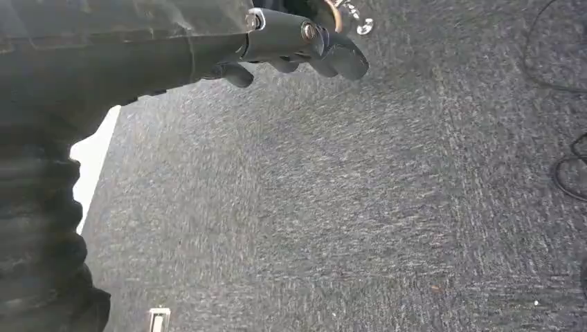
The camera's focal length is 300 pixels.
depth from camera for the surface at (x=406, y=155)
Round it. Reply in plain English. Looking through the camera, the surface at (x=406, y=155) is about 22in away.
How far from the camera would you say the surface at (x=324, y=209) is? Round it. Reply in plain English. Along the camera's viewing axis, the surface at (x=324, y=209) is 25in out.
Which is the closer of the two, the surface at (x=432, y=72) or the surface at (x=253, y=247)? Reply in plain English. Comparing the surface at (x=432, y=72) with the surface at (x=253, y=247), the nearer to the camera is the surface at (x=432, y=72).
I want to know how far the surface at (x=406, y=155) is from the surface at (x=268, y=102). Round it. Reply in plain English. The estimated distance from the surface at (x=268, y=102) to the surface at (x=406, y=155) is 17in.
